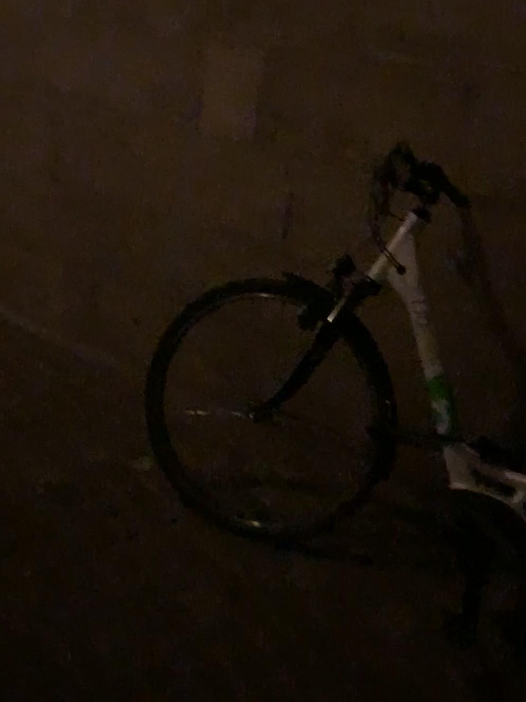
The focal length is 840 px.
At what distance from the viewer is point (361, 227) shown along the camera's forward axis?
2.47 metres

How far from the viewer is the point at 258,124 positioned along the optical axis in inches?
103

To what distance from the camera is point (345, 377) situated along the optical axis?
2641 mm

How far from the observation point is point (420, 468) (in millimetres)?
2504

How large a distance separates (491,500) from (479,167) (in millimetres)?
882

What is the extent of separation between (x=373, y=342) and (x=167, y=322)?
2.84 ft

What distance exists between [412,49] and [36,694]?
1.82 m

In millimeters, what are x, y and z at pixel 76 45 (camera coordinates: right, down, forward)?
(-676, -1107, 3008)

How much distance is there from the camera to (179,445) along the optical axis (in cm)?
275

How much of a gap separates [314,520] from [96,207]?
57.1 inches

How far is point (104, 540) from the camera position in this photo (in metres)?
2.22

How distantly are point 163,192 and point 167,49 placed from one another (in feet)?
1.55

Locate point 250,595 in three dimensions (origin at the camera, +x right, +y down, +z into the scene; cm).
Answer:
(-3, 59, 207)

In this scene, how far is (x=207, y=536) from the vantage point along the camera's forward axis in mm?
2282

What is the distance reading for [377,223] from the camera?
7.77ft

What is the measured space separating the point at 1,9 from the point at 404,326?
2.03 metres

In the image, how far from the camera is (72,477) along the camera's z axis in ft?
8.11

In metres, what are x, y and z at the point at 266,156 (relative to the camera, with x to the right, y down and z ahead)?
(0.01, -0.61, 2.61)
